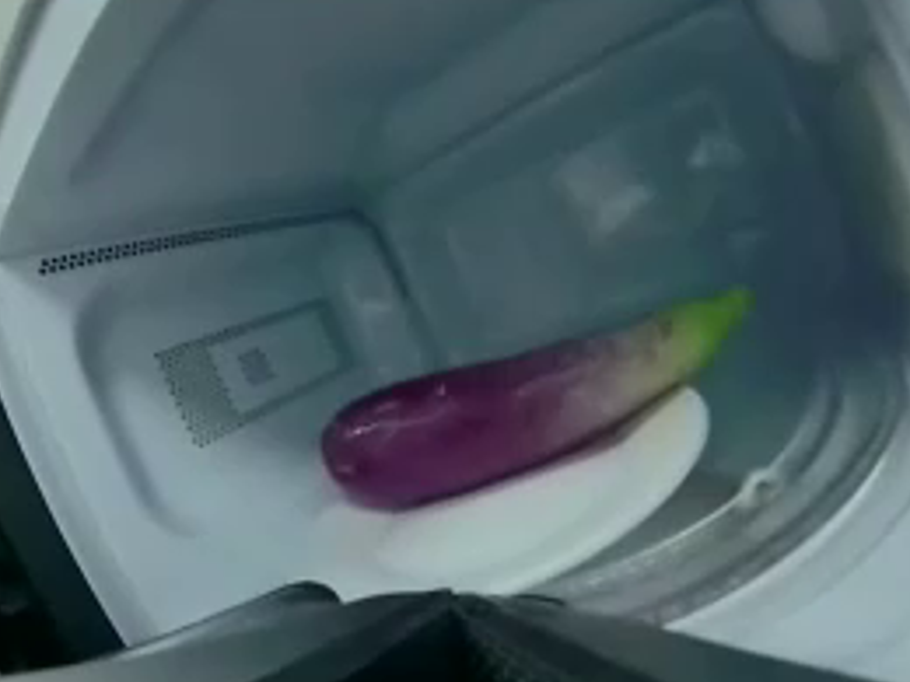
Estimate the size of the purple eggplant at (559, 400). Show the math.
Physical size ~ 13.4 cm
Edges: (326, 467), (707, 358)
Size in the image = sqrt((707 - 326)**2 + (467 - 358)**2) = 396 px
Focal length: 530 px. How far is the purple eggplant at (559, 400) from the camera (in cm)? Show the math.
Depth = focal length * physical size / size in the image = 530 * 13.4 / 396 = 17.9 cm
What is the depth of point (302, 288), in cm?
32.8
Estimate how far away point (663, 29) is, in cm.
24.7
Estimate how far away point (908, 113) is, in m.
0.086
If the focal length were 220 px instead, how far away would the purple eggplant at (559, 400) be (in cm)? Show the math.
Depth = focal length * physical size / size in the image = 220 * 13.4 / 396 = 7.4 cm
